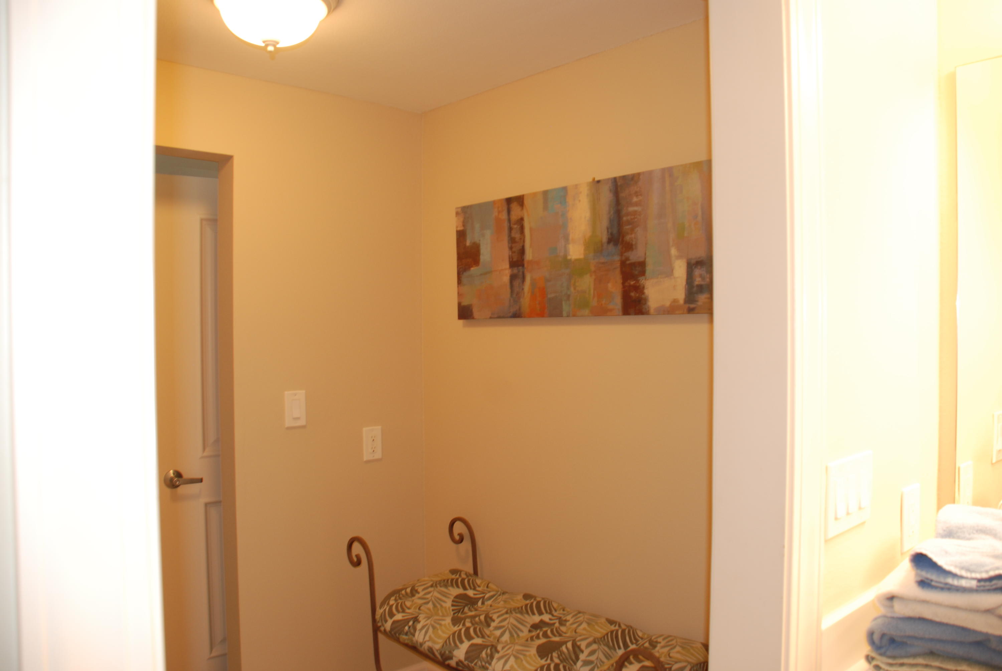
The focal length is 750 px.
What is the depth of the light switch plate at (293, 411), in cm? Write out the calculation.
Opposite edges: (294, 390), (295, 427)
True size: about 12.5 cm
Size in the image = sqrt((295 - 294)^2 + (427 - 390)^2) = 37 px
Distance from the camera = focal length * true size / size in the image = 750 * 12.5 / 37 = 253.4 cm
